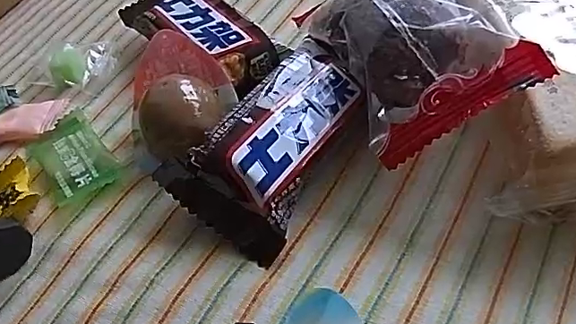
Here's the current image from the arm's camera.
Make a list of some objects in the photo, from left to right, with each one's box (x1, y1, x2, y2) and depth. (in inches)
- green wrapped candy: [28, 110, 122, 207], 6.7 in
- green wrapped candy: [48, 43, 89, 90], 7.8 in
- brown packaged egg: [133, 30, 237, 169], 6.4 in
- red packaged dark pastry: [153, 41, 364, 267], 5.7 in

